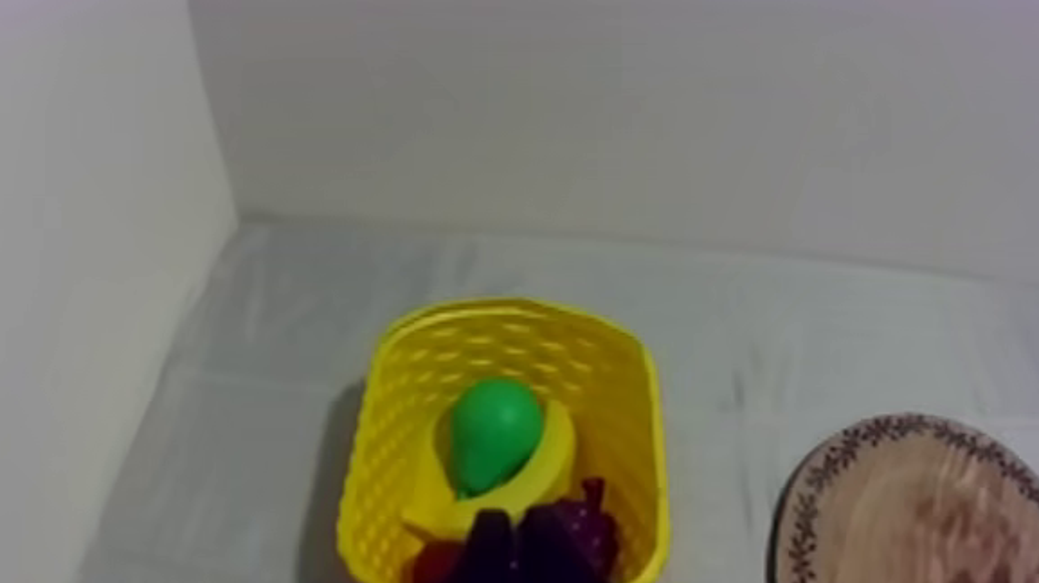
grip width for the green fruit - 6.1 centimetres.
